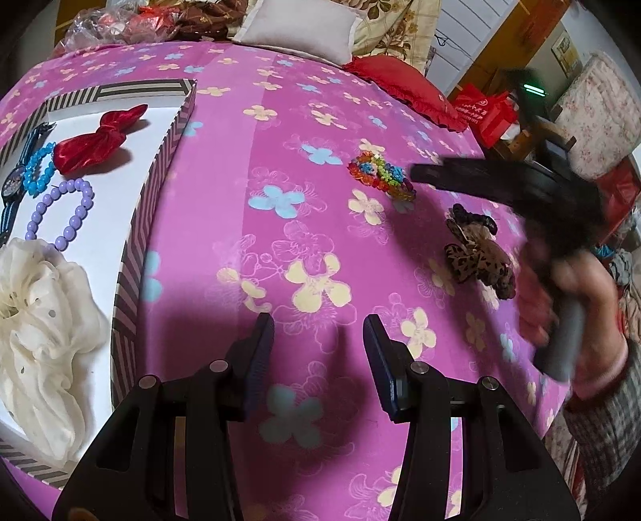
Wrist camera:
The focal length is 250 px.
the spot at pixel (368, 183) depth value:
24.2 centimetres
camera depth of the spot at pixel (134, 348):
9.3 centimetres
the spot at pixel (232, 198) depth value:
17.1 centimetres
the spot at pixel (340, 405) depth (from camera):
12.7 centimetres
